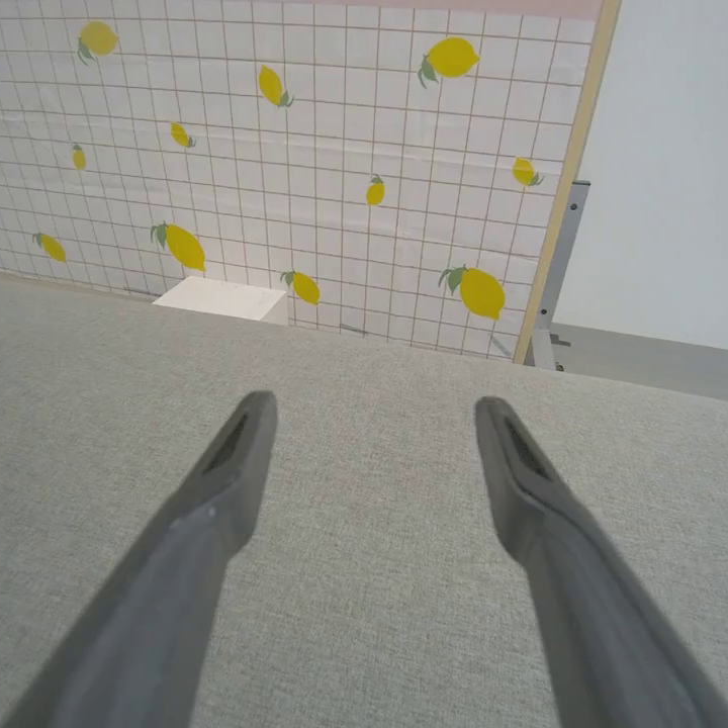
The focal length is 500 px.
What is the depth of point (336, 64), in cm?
76.8
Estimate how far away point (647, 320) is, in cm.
101.6
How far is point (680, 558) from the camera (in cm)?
25.8
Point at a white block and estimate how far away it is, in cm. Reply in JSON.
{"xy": [201, 294], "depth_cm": 99.5}
